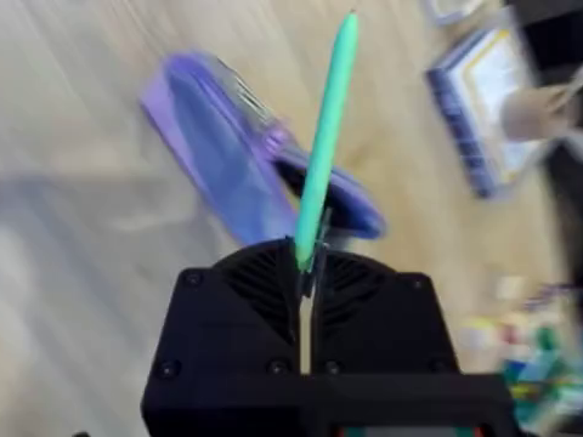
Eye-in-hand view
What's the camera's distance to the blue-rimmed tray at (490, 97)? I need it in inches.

19.8 in

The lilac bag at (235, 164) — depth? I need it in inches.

12.8 in

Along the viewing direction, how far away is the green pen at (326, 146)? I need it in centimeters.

19.3 cm

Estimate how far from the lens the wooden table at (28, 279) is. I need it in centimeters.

32.2 cm

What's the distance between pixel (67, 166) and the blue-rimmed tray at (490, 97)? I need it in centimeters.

44.1 cm

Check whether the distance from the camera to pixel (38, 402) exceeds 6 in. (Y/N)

Y

